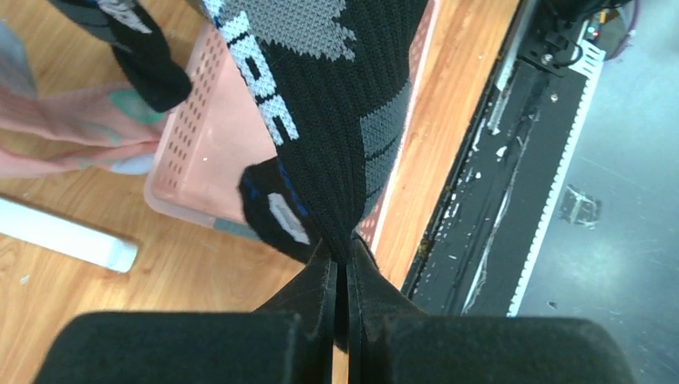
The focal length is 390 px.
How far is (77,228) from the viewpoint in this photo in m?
0.379

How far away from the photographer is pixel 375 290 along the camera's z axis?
91mm

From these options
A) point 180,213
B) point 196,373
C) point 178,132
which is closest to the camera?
point 196,373

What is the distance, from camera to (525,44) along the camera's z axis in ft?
1.657

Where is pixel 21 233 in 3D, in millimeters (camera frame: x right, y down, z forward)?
(-299, 39, 371)

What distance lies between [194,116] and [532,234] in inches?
16.26

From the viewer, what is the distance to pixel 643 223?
0.507 m

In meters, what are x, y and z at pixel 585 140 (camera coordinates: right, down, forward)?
(0.322, -0.068, 0.506)

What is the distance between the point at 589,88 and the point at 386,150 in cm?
52.5

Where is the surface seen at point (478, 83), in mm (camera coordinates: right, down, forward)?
(176, -137, 491)

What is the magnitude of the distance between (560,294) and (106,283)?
0.515 metres

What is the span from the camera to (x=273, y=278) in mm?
424

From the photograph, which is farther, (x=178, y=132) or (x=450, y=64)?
(x=450, y=64)

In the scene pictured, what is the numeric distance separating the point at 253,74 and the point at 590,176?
53.0 centimetres

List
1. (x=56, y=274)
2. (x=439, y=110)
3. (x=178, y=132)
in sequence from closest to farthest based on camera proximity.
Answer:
1. (x=178, y=132)
2. (x=56, y=274)
3. (x=439, y=110)

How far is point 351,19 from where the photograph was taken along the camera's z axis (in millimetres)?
100

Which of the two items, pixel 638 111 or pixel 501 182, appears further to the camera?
pixel 638 111

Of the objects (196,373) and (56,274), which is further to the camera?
(56,274)

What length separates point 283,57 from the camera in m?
0.097

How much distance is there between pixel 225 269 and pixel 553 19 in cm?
51.4

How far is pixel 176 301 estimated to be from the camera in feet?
1.330

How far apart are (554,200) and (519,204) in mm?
50

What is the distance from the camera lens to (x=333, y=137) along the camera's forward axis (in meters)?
0.106
